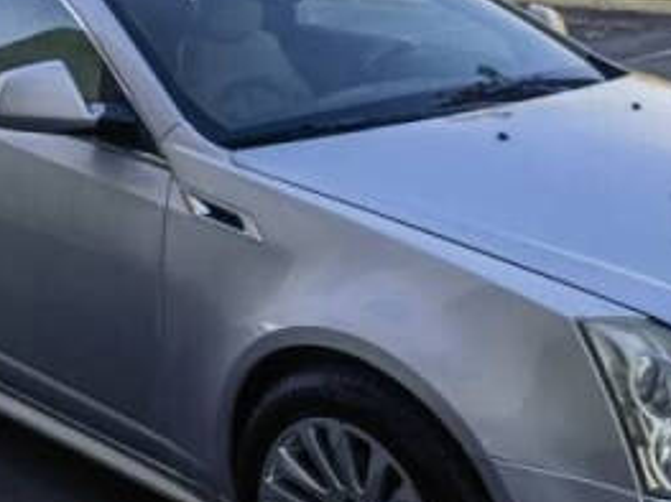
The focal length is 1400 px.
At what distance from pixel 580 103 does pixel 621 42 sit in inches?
343

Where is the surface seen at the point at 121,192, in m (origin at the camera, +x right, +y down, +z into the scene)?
(-0.51, -0.14, 3.38)

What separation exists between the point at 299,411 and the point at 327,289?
278 millimetres

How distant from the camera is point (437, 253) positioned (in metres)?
2.73

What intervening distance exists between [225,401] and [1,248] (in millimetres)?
955

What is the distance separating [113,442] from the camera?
3591mm

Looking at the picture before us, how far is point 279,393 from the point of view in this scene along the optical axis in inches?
117

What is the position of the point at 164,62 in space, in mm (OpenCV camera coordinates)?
(-421, -464, 3494)

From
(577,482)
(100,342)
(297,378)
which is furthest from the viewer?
(100,342)

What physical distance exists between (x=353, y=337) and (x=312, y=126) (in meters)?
0.80

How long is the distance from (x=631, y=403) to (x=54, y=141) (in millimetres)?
1747

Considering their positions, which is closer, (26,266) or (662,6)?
(26,266)

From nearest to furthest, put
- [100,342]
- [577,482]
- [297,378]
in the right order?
[577,482], [297,378], [100,342]

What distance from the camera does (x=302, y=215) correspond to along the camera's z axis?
298 cm

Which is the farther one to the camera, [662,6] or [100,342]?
[662,6]

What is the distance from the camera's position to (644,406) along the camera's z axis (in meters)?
2.45

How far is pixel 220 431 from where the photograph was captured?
126 inches

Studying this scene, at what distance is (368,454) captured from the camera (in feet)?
9.35

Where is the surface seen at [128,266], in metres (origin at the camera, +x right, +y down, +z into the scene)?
(-0.49, 0.04, 3.36)

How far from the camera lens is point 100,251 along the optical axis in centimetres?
344

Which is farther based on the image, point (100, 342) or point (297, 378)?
point (100, 342)

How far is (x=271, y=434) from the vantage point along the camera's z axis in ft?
9.98

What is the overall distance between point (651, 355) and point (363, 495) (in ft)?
2.36
